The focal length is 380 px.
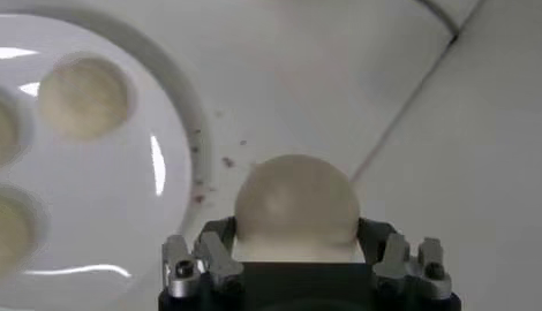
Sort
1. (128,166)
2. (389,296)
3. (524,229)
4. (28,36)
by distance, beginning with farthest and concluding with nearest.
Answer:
1. (524,229)
2. (128,166)
3. (28,36)
4. (389,296)

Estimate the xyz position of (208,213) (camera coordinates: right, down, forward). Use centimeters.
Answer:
(-8.2, 7.6, 50.1)

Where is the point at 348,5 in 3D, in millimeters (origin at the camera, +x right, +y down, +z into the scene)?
(101, -196, 481)

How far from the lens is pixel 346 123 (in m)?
0.520

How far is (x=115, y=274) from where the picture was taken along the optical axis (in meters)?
0.489

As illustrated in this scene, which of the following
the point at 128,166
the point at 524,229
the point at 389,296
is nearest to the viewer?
the point at 389,296

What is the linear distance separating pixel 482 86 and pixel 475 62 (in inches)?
1.63

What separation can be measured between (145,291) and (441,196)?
0.459m

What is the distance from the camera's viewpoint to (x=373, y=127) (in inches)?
20.93

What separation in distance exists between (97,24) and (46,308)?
1.148 feet

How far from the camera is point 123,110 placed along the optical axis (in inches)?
17.07

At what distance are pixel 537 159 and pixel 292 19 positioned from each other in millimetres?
501

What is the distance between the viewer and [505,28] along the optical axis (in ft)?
1.817

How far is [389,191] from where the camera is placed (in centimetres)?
56.7

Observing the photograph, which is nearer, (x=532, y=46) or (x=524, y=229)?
(x=532, y=46)

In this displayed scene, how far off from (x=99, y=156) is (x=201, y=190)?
12.8 cm

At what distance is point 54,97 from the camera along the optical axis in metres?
0.416

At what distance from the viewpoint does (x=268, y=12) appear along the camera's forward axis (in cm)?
45.6

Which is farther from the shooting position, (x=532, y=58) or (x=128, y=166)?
(x=532, y=58)

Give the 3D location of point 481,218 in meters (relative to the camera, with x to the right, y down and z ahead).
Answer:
(0.356, 0.106, 0.634)

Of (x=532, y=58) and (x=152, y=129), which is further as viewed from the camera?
(x=532, y=58)

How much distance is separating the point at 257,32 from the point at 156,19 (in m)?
0.120

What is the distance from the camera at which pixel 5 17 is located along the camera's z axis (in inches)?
14.79
